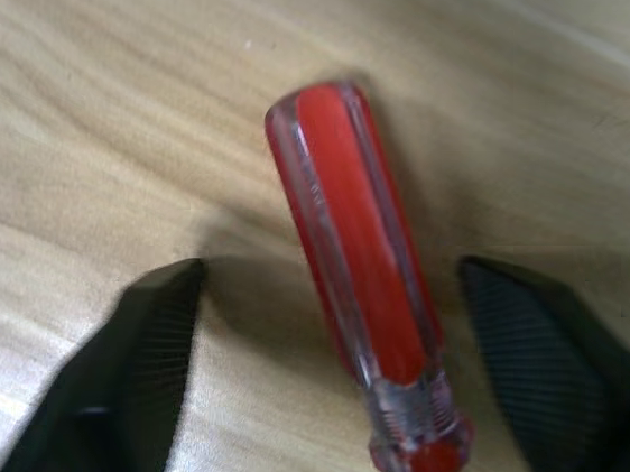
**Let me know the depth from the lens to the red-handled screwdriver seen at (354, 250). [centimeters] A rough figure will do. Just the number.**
9

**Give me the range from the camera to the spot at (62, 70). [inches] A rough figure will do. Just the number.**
4

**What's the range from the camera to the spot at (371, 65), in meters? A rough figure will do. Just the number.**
0.10

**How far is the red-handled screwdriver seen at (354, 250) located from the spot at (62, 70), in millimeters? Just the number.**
82

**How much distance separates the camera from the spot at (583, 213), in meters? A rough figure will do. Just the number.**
0.11

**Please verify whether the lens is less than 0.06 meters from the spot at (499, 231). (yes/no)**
No.

